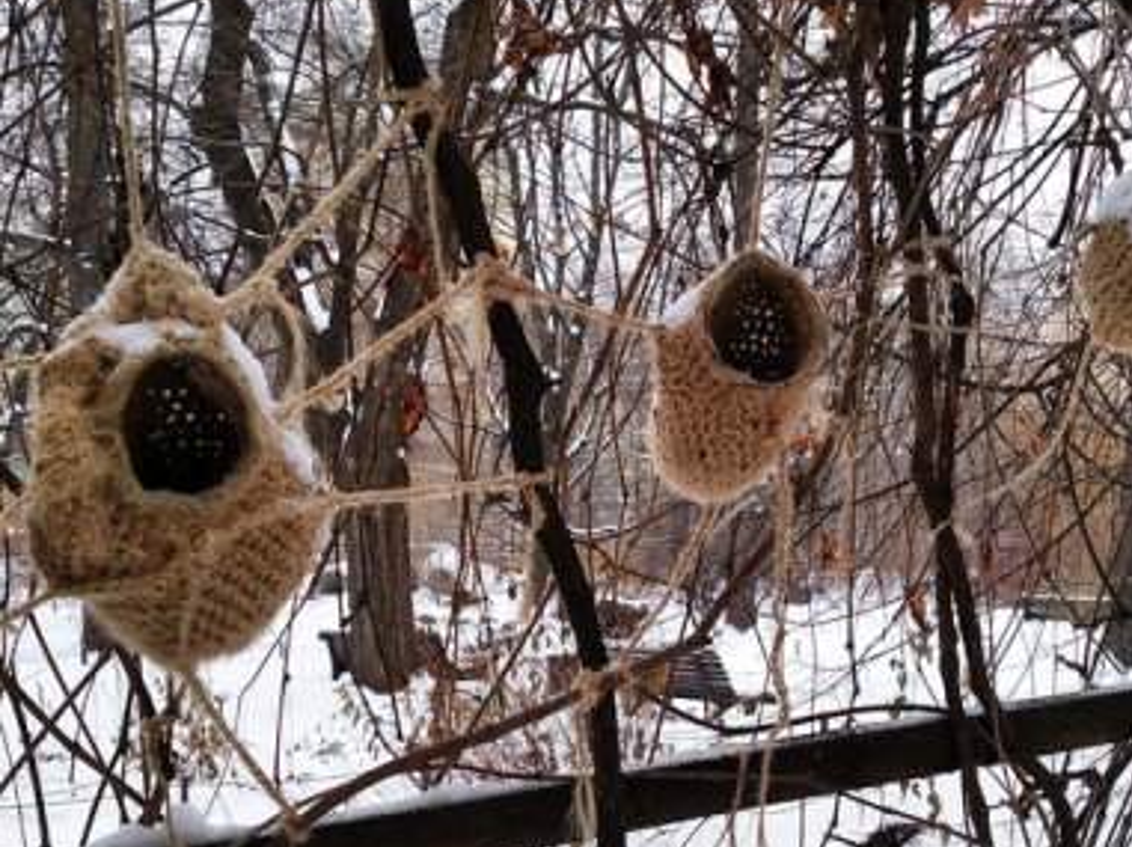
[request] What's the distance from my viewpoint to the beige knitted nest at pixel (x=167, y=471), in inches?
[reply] 33.2 in
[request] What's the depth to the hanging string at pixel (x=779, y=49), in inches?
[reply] 37.0 in
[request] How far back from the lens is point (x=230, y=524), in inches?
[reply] 31.7 in
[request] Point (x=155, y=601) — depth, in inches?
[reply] 31.9 in
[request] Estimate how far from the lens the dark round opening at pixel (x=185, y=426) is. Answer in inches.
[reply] 33.7 in
